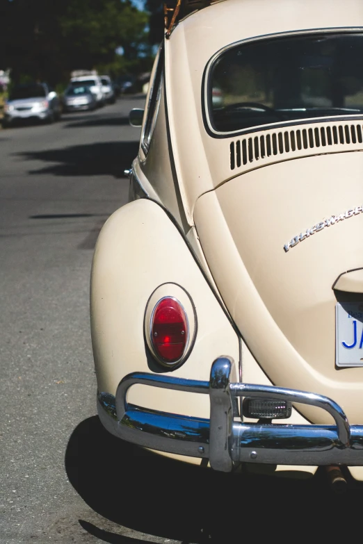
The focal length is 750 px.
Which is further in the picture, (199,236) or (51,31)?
(51,31)

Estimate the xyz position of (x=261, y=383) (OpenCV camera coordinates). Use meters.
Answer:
(0.30, 0.41, 2.78)

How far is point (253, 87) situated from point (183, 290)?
1.79 metres

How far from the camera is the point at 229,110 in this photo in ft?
14.6

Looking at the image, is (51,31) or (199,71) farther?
(51,31)

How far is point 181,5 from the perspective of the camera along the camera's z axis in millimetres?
4227

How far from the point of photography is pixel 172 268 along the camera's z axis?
9.84 feet

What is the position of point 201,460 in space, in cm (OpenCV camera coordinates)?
(7, 69, 274)

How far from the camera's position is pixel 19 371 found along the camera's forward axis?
4.85m

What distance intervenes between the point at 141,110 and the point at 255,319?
2.87 m

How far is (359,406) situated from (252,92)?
2.23m

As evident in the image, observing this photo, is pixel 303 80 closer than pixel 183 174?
No

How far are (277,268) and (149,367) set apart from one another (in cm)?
62

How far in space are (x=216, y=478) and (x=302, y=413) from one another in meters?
0.89

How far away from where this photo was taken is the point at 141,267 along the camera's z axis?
3.06m

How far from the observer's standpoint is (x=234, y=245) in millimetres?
2959

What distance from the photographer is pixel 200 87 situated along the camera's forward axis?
363 cm

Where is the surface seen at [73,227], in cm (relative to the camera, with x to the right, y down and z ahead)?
(-138, -57, 954)

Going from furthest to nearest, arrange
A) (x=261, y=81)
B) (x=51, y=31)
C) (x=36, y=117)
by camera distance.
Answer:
(x=51, y=31), (x=36, y=117), (x=261, y=81)

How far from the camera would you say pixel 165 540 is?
2.98m

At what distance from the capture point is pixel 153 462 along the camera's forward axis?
3.62m

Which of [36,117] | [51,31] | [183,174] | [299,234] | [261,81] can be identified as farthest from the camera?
[51,31]

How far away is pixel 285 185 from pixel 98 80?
43844 millimetres
